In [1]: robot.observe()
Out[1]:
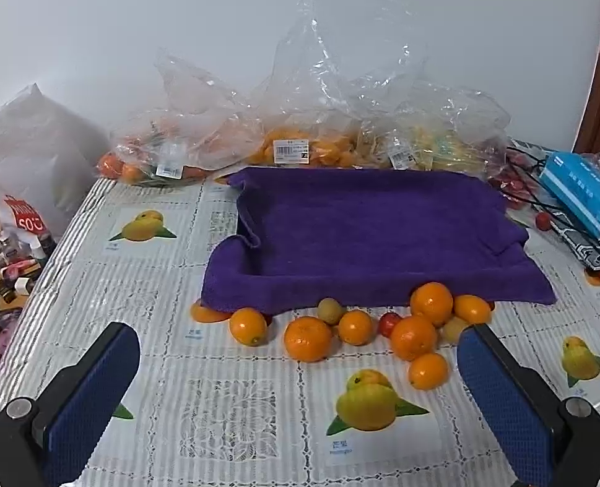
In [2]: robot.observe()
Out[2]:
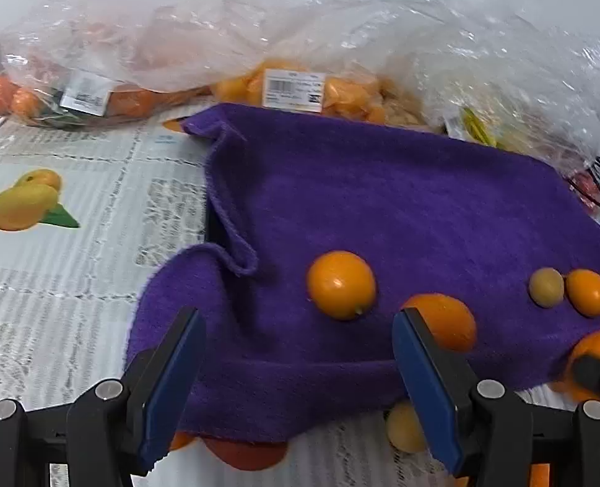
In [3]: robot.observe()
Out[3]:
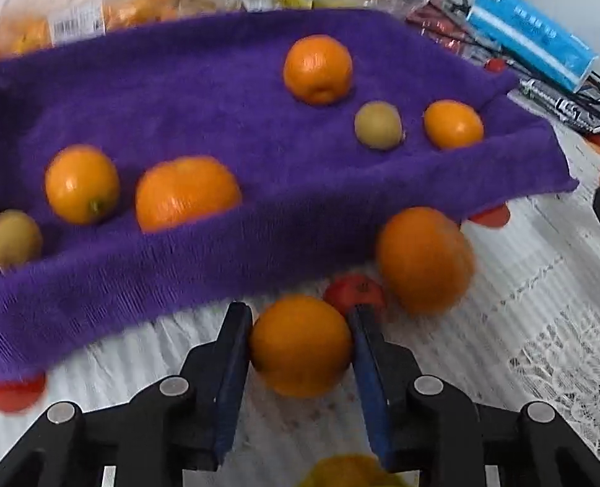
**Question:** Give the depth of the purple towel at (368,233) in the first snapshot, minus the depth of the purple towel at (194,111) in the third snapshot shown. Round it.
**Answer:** 25cm.

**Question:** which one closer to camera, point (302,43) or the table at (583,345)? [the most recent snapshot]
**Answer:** The table at (583,345).

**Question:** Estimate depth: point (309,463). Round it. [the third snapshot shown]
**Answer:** 11cm.

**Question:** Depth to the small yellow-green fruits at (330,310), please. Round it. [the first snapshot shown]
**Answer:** 36cm.

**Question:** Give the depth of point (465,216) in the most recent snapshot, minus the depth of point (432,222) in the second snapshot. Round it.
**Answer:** -8cm.

